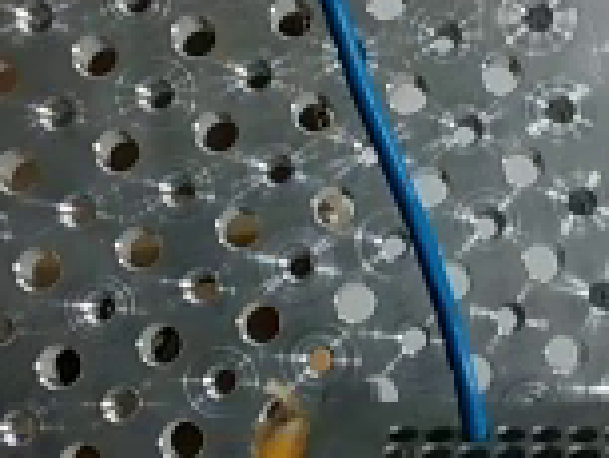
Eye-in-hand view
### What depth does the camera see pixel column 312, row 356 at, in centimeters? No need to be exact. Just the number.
25

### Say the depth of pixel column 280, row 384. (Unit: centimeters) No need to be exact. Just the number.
24

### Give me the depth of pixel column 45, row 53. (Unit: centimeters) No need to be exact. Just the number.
26

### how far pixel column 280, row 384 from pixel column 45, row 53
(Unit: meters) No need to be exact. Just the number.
0.08

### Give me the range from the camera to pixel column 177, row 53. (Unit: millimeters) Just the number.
254

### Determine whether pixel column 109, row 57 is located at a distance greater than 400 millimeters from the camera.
No.

